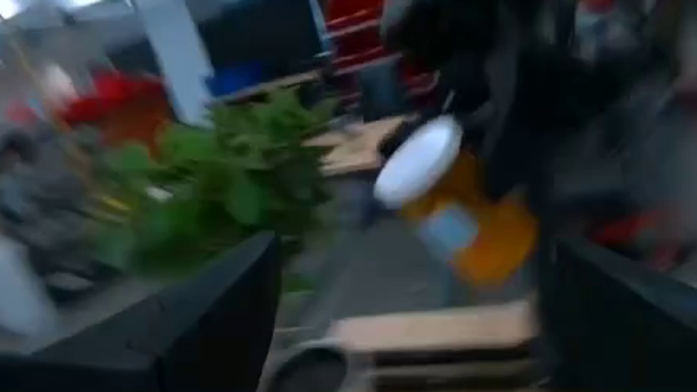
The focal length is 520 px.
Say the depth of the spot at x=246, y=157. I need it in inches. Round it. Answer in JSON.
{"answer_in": 19}

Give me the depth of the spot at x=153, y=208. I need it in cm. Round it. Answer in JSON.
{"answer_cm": 47}

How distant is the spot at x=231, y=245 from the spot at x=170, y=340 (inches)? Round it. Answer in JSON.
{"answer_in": 17}

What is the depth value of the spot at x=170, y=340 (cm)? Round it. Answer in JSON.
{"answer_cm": 6}

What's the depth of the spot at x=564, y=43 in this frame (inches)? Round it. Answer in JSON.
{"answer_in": 9}

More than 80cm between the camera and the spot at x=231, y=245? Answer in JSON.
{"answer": false}

